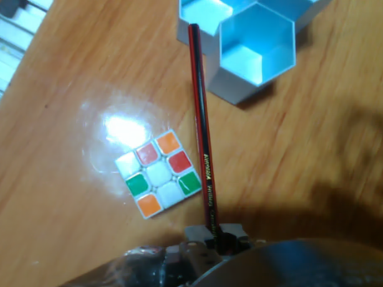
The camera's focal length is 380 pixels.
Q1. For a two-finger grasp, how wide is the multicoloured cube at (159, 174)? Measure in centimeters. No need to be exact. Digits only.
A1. 5

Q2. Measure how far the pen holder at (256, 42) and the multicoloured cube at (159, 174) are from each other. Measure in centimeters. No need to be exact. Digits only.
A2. 15

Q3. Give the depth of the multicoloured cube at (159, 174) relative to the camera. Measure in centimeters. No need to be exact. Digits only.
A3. 30

